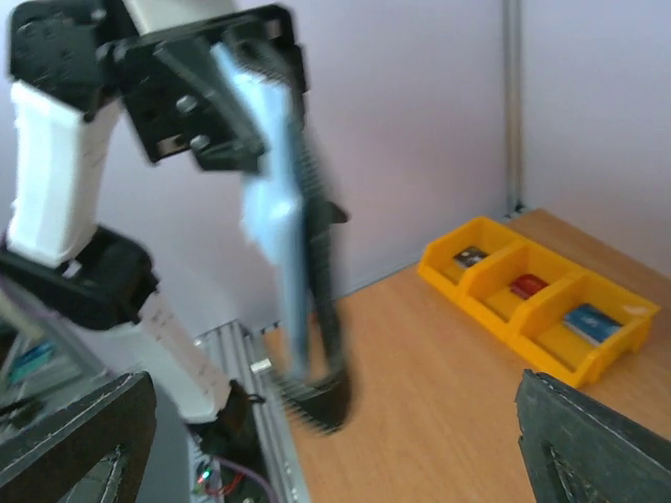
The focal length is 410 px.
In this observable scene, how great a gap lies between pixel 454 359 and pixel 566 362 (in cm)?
17.0

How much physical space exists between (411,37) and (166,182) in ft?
1.676

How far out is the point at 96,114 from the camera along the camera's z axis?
0.998ft

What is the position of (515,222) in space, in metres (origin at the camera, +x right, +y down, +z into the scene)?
(0.419, -0.059, 0.942)

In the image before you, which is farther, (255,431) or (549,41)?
(549,41)

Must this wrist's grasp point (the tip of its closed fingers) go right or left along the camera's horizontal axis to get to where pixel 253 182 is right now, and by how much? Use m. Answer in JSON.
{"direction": "left", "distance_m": 0.035}

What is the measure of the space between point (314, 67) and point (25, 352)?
995mm

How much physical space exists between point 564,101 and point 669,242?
0.309 metres

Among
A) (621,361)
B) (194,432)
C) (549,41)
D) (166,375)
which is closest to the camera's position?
(166,375)

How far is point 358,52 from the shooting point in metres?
0.722

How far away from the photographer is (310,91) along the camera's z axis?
73.0 cm

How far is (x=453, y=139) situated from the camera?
2.886 ft

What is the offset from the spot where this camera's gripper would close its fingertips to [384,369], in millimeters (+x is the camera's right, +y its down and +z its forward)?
(90, 178, 625)

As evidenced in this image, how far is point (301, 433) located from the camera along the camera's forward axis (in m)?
0.665

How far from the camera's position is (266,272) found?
0.887 meters

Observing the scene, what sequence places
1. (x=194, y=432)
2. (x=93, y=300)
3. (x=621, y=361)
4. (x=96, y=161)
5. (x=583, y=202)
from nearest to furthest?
(x=96, y=161) → (x=93, y=300) → (x=194, y=432) → (x=621, y=361) → (x=583, y=202)

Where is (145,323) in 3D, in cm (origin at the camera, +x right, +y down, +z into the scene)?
(-20.5, 8.2, 44.9)

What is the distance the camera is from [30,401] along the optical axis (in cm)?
88.0

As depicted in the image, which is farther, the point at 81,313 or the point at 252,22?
the point at 81,313

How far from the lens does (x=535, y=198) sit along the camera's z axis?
0.965 metres

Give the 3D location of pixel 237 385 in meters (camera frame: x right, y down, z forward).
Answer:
(-0.138, 0.198, 0.596)

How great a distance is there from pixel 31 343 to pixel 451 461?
106.2 cm

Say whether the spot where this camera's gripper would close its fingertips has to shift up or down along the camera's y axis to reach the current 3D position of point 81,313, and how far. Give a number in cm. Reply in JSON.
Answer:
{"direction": "down", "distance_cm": 3.2}

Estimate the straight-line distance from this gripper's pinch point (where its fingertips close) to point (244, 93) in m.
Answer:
0.127

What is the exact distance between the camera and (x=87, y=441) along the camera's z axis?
7.0cm

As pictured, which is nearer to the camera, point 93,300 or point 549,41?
point 93,300

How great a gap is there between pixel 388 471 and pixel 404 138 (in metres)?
0.601
